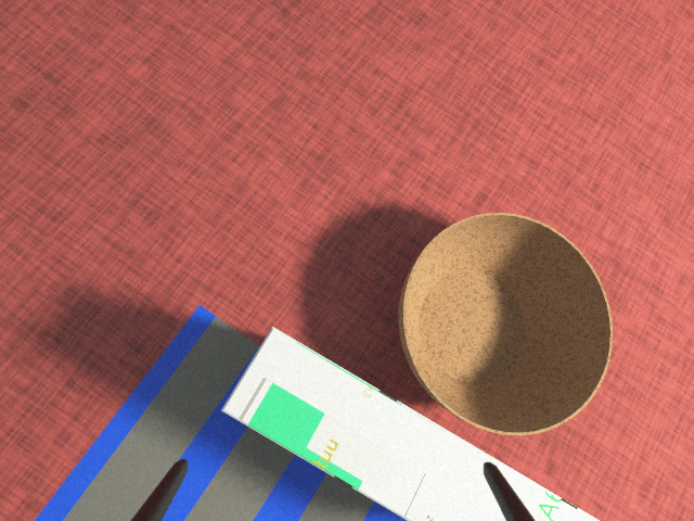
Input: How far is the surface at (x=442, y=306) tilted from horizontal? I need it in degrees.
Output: 0
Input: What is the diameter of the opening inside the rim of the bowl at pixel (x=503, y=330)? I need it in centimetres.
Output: 11
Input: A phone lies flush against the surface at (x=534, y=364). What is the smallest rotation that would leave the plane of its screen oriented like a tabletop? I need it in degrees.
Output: 51
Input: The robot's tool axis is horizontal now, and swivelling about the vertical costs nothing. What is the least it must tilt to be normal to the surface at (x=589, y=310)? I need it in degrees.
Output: 10
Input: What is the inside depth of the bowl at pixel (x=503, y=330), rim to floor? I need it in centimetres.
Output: 5
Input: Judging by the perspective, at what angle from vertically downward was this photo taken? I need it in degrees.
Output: 15
